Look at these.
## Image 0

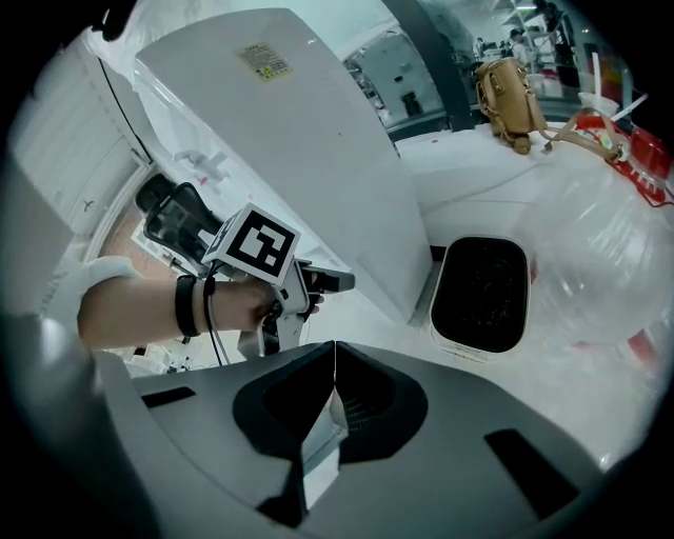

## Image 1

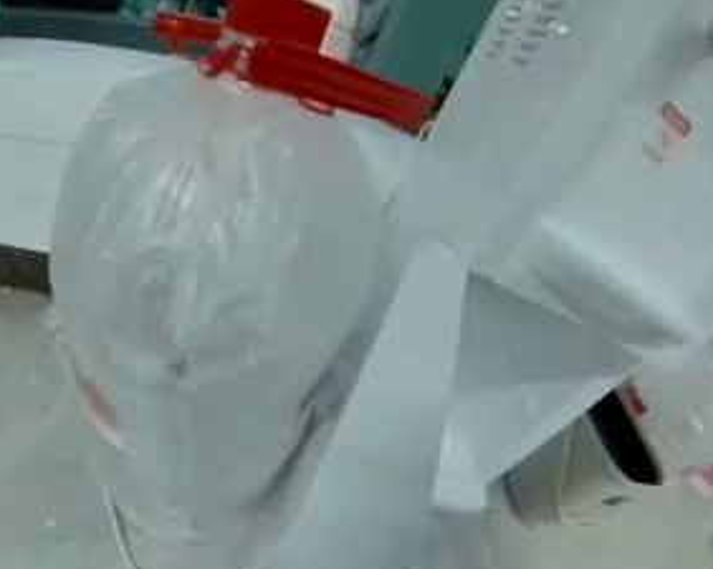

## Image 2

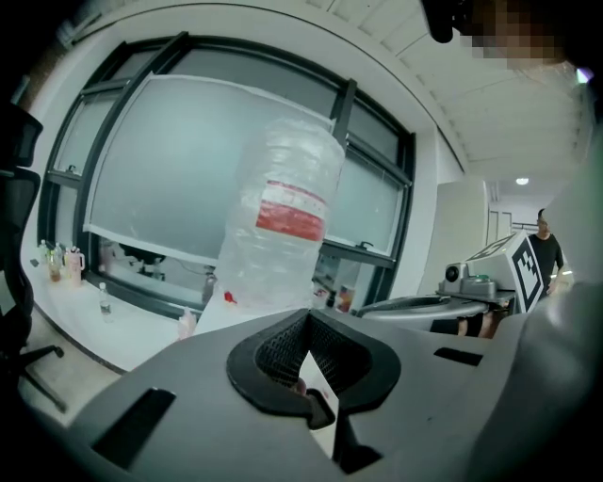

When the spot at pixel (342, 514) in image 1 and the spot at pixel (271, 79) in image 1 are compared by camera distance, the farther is the spot at pixel (271, 79) in image 1.
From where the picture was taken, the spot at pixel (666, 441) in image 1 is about 588 millimeters away.
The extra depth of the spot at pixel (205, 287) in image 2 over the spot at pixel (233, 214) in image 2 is 553 millimeters.
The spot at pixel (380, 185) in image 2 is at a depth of 1111 millimeters.
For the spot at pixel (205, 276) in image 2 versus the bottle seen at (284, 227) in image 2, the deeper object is the spot at pixel (205, 276) in image 2.
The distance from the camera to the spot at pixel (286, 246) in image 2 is 291 millimeters.
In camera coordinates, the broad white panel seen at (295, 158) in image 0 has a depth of 174 millimeters.
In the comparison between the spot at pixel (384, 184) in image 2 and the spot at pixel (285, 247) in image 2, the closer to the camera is the spot at pixel (285, 247) in image 2.
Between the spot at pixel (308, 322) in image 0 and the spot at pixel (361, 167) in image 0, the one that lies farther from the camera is the spot at pixel (308, 322) in image 0.
